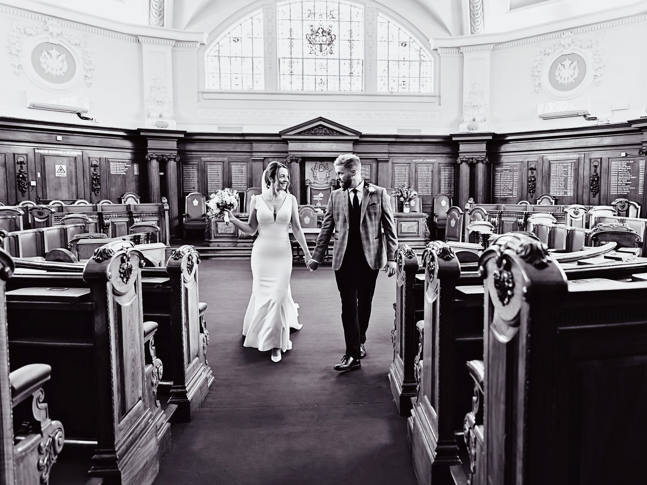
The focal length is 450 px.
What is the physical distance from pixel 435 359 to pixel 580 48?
13.0 metres

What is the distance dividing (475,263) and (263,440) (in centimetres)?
166

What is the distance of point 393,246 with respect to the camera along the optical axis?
3.55m

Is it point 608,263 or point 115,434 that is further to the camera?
point 608,263

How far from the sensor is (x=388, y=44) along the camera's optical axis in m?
13.9

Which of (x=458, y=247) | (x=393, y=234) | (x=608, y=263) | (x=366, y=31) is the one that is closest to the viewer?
(x=608, y=263)

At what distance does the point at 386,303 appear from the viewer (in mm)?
5942

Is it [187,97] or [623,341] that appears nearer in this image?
[623,341]

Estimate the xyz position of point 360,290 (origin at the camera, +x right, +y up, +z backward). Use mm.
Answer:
(295, -380, -3592)

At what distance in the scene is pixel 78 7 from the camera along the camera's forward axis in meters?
11.7

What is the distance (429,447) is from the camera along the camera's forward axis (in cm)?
214

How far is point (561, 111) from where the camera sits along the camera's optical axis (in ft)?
39.4

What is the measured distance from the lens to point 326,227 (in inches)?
144

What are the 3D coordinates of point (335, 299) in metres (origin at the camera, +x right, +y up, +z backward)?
(0.17, -0.77, -6.08)

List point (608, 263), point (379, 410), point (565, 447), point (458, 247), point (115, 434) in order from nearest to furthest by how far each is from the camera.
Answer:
1. point (565, 447)
2. point (115, 434)
3. point (608, 263)
4. point (379, 410)
5. point (458, 247)

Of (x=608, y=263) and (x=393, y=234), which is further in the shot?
(x=393, y=234)

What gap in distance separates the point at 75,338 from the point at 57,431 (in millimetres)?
526

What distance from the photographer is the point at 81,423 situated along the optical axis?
7.25 ft

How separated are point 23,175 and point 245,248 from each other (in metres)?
5.34

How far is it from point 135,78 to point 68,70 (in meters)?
1.66

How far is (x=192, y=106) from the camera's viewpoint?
13109 millimetres

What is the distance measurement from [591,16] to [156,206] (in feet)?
39.1

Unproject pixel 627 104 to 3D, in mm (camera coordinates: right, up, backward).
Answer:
(7601, 3434, -11275)
